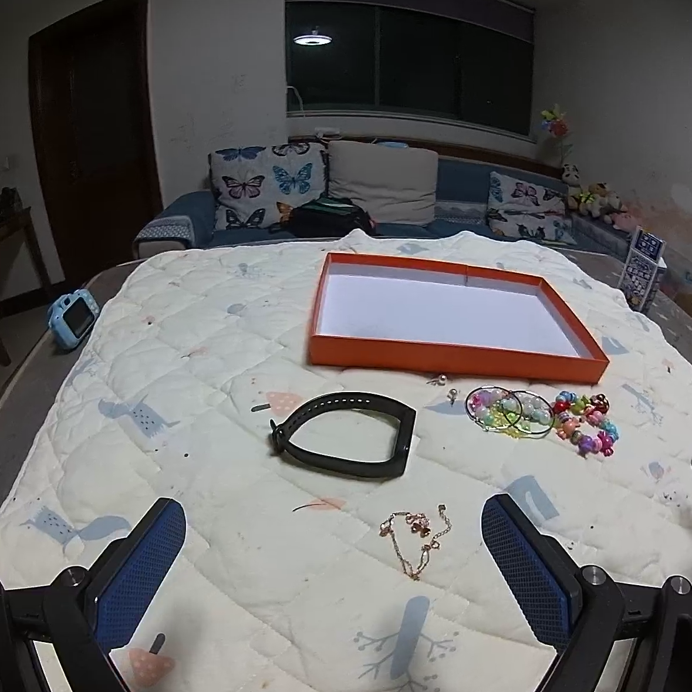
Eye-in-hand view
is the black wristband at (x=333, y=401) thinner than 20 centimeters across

yep

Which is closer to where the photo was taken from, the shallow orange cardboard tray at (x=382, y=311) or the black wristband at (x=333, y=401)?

the black wristband

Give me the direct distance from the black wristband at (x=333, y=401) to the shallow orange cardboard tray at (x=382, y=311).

15.5 centimeters

